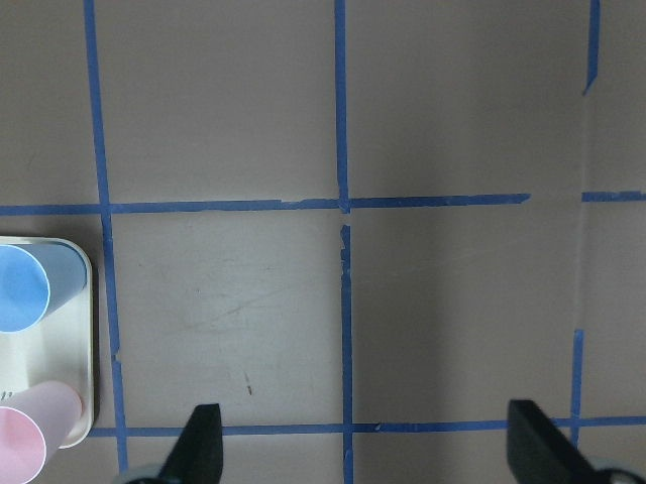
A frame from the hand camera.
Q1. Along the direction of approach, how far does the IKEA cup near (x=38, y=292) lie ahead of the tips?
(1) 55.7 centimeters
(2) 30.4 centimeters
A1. 2

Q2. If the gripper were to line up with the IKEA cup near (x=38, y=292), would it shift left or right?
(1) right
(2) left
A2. 2

